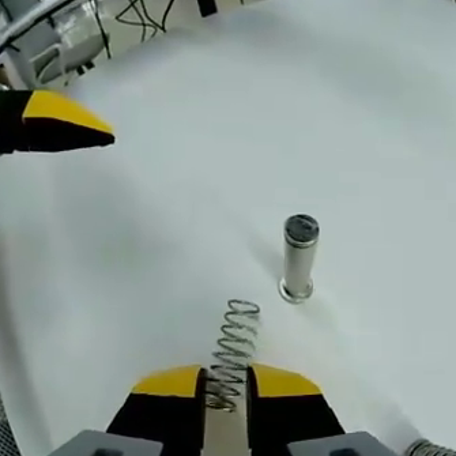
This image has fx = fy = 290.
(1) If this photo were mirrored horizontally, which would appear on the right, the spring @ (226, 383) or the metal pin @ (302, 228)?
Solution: The spring.
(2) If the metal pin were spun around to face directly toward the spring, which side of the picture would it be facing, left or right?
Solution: Left.
